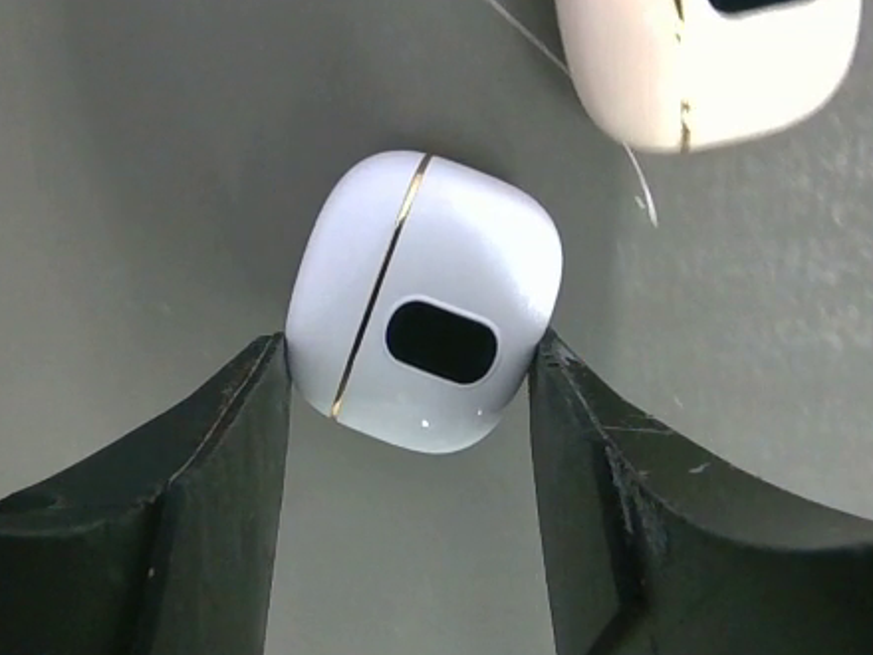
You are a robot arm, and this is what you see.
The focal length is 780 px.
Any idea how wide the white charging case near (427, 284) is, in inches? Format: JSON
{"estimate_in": 1.7}

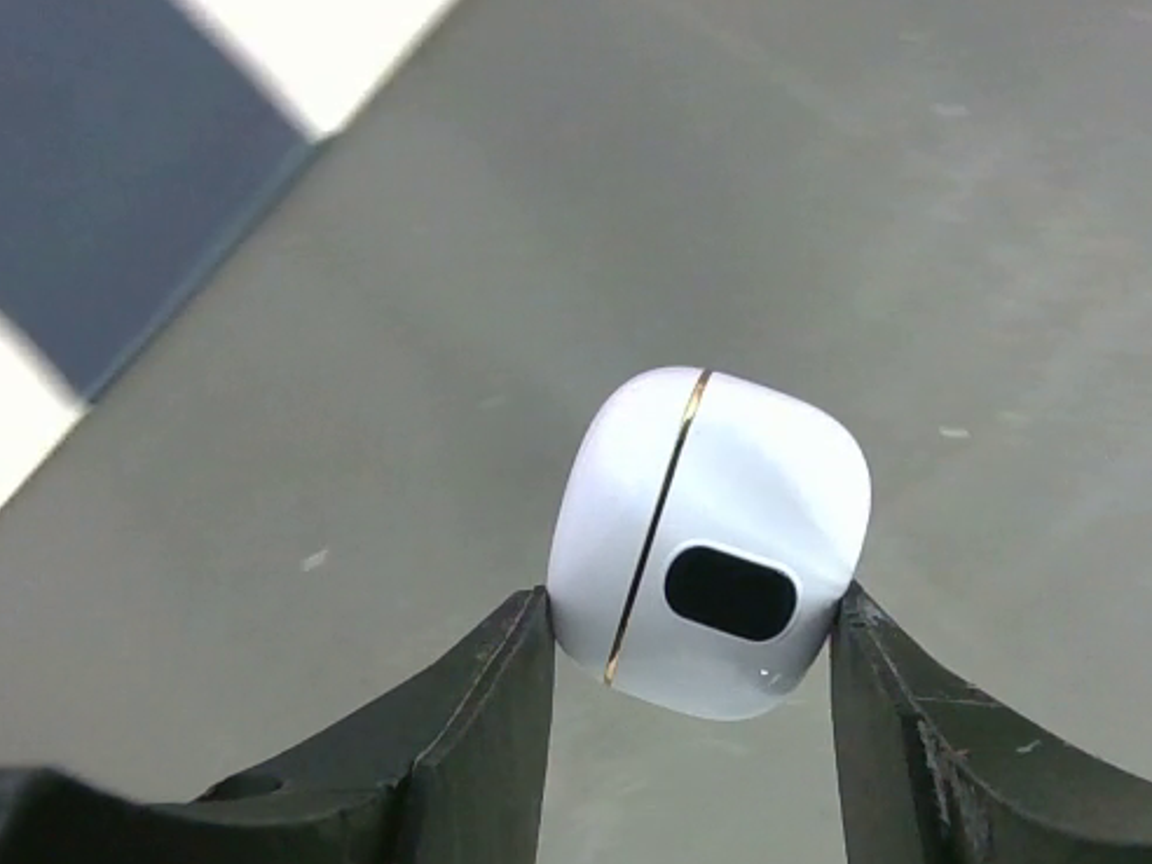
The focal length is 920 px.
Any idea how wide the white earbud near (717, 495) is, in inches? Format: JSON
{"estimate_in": 1.7}

